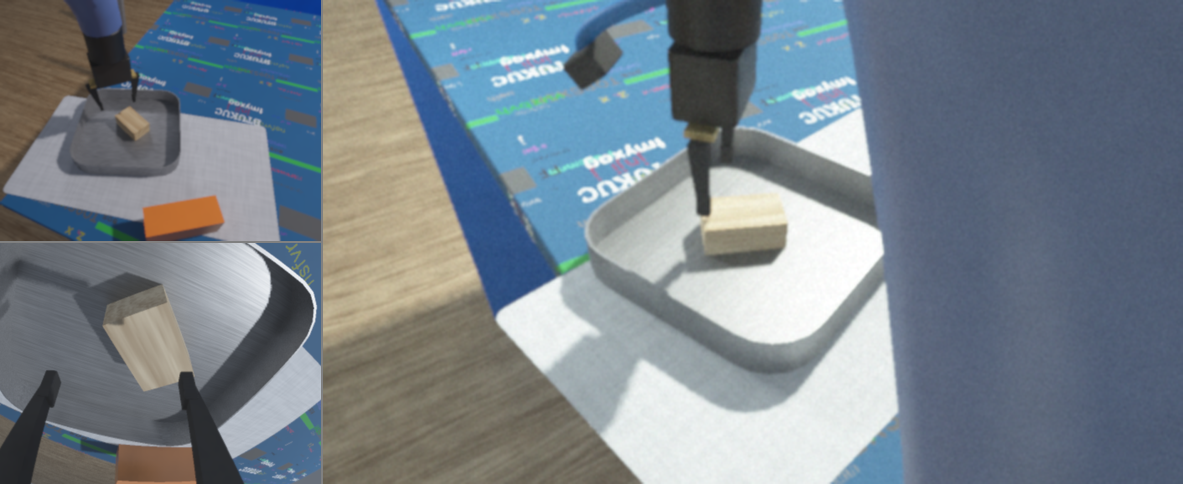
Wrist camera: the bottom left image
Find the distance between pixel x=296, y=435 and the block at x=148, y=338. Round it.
43 cm
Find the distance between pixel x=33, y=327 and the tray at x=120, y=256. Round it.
10 cm
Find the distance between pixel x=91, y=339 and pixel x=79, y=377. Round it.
5 cm
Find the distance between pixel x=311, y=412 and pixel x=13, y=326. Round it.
46 cm
